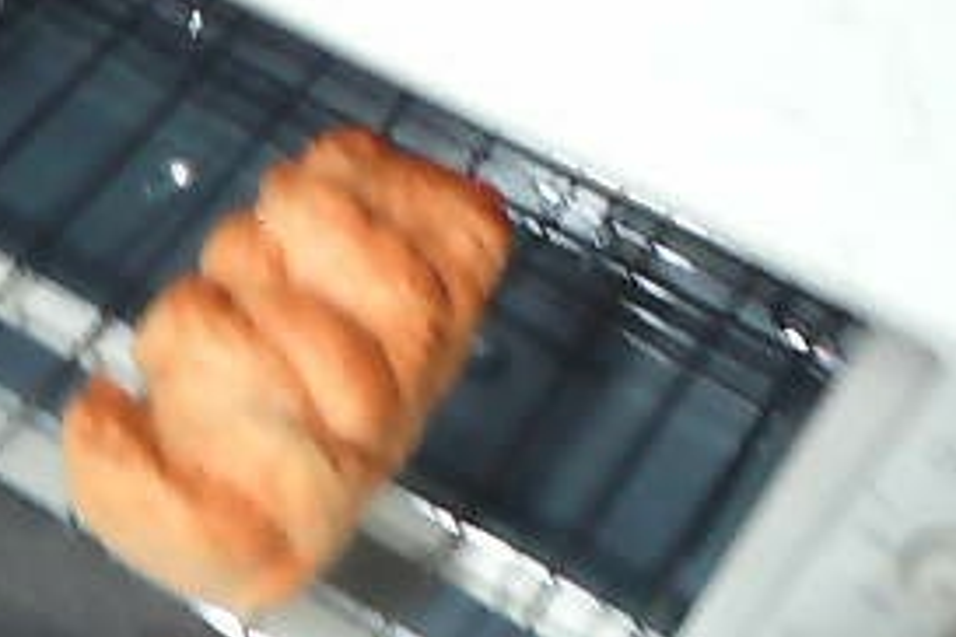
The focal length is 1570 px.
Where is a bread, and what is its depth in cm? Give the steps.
Position in the image: (295, 358)
Edge pixels: (138, 568), (439, 167)
Apparent size = √((439 - 138)² + (568 - 167)²) = 501 px
Physical size ≈ 10.2 cm
Depth = focal length × physical size / apparent size = 1570 × 10.2 / 501 = 32.0 cm
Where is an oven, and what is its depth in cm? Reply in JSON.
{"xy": [933, 428], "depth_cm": 22.3}
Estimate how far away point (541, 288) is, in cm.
42.3
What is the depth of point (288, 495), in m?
0.289
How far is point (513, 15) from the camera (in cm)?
22.7
